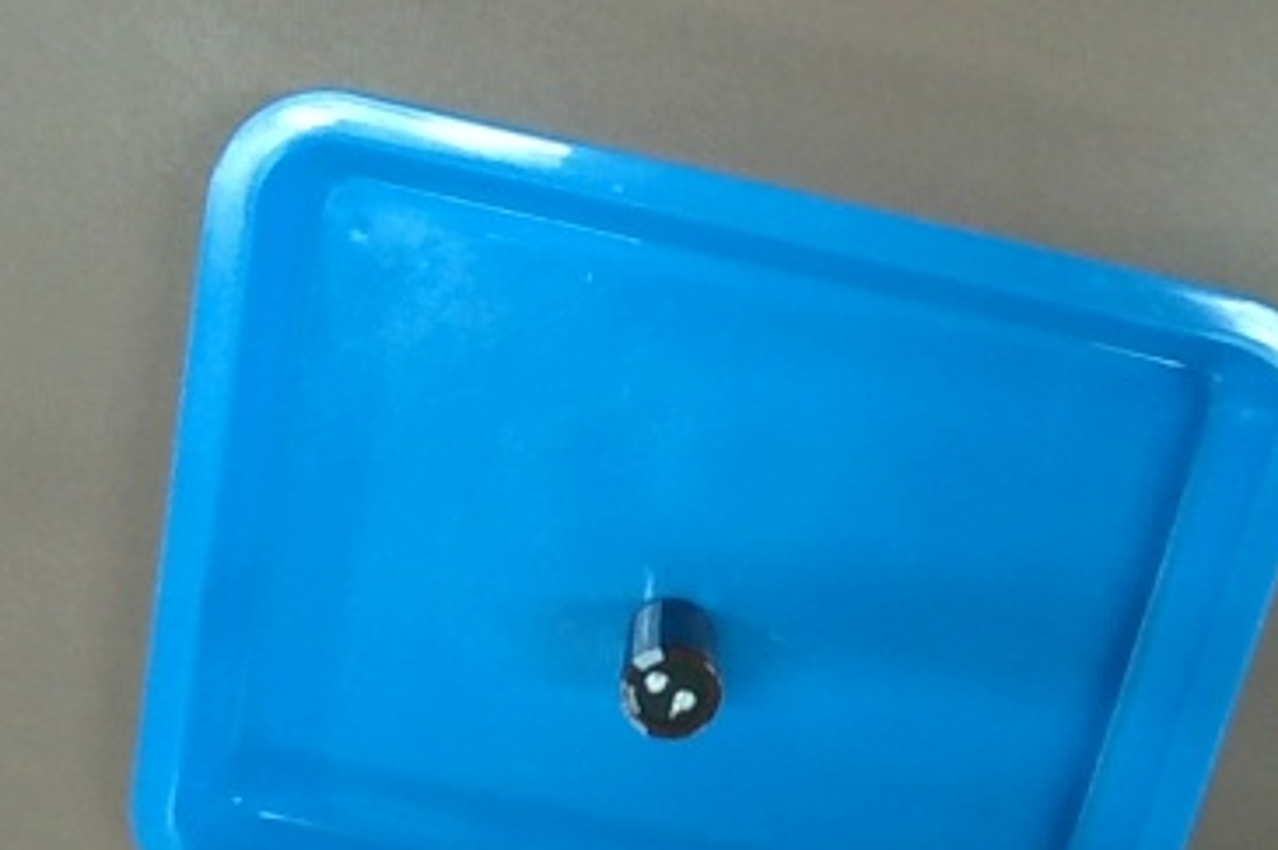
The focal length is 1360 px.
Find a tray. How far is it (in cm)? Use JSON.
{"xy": [365, 246], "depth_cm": 41.2}
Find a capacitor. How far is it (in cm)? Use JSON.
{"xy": [674, 666], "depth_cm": 39.8}
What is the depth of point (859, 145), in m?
0.408
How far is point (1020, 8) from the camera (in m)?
0.399
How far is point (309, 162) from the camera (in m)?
0.387
